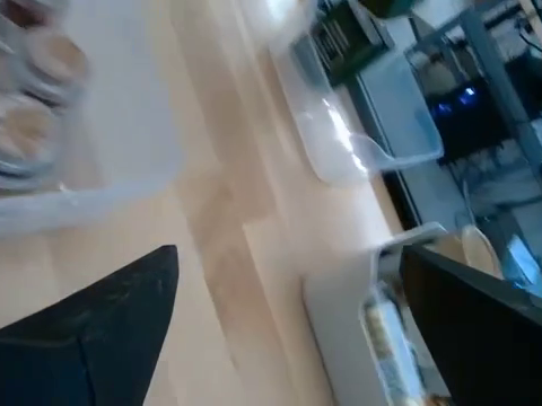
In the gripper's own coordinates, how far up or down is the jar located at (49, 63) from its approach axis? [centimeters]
Up: 5.7 cm.
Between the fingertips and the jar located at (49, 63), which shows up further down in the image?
The fingertips.
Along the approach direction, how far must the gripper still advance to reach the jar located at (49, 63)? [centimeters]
10.1 cm.
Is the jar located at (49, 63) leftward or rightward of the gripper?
Left.
